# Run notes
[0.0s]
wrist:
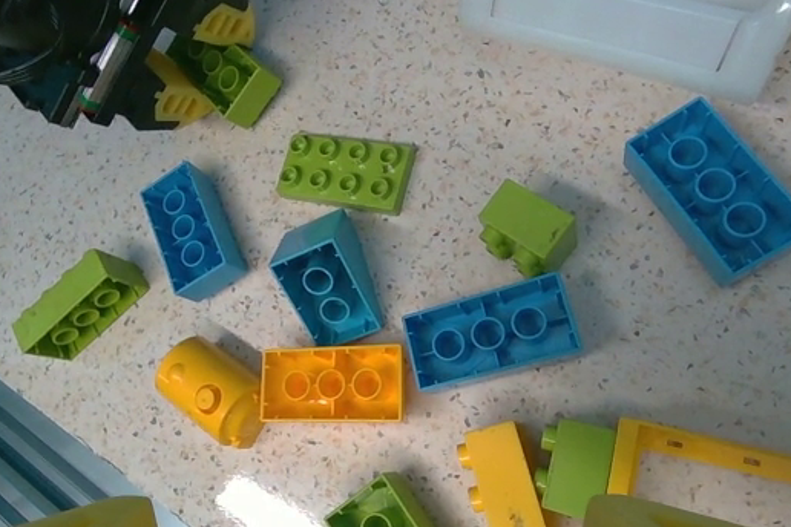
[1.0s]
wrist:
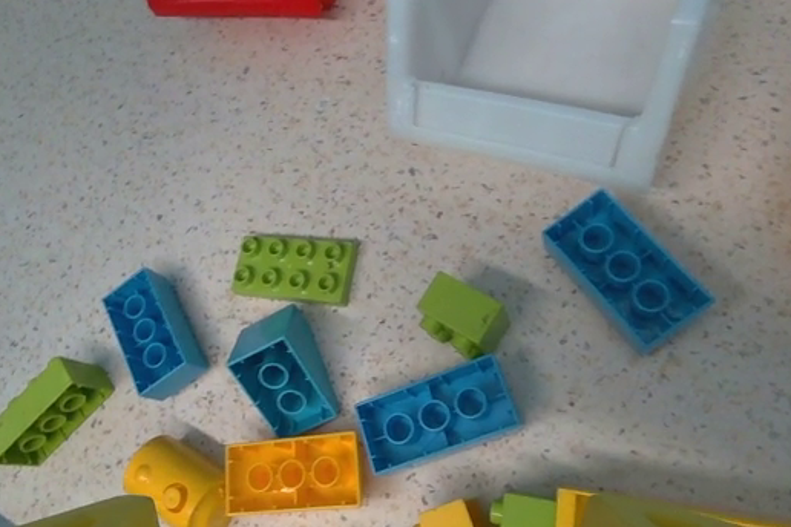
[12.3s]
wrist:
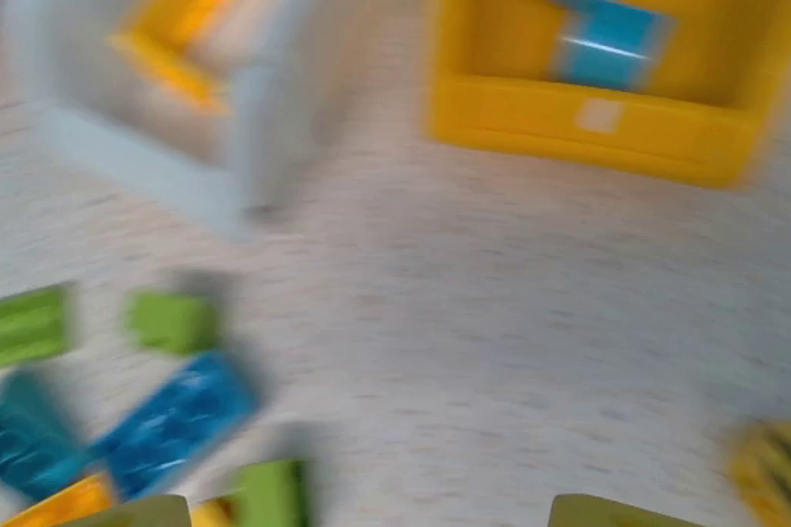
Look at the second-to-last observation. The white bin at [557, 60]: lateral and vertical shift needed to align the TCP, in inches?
Right 3.8 inches and up 1.9 inches.
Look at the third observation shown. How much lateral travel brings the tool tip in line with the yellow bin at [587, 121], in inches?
Right 3.2 inches.
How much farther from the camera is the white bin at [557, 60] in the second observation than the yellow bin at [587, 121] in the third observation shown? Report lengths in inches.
3.0 inches.
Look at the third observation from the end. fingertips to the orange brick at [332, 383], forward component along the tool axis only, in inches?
5.8 inches.
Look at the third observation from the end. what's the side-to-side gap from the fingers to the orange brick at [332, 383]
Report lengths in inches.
Left 0.5 inches.
